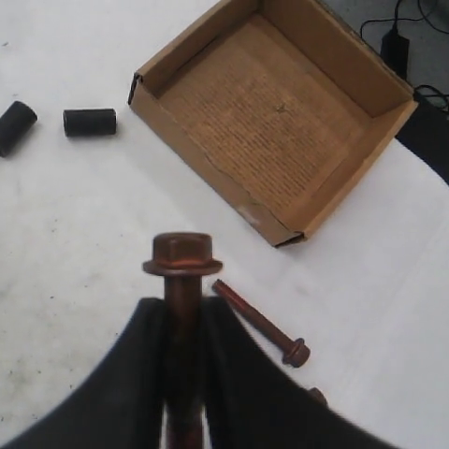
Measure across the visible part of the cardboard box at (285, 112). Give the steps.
Actual size ≈ 15.4 cm
Opposite edges: (193, 24), (356, 180)
Apparent size = √((356 - 193)² + (180 - 24)²) = 226 px
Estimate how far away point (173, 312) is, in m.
0.108
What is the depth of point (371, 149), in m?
0.326
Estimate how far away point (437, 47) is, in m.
1.482
